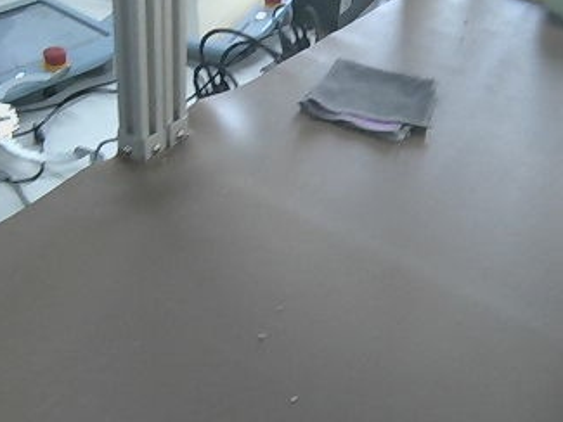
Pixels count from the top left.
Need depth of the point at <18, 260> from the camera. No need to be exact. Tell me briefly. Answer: Roughly 0.62 m from the viewpoint.
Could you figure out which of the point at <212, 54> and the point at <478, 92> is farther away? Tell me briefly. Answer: the point at <212, 54>
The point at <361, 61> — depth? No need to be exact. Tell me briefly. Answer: Maybe 0.90 m.
